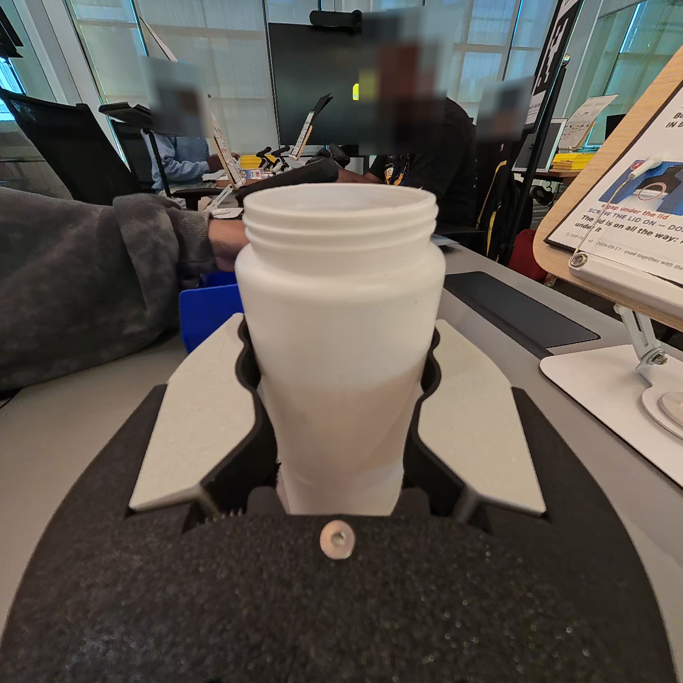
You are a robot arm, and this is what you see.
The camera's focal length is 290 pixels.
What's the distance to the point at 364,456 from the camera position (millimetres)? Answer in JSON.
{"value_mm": 111}

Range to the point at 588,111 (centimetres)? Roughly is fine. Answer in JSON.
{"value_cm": 253}

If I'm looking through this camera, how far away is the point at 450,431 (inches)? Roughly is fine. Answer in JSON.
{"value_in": 3}

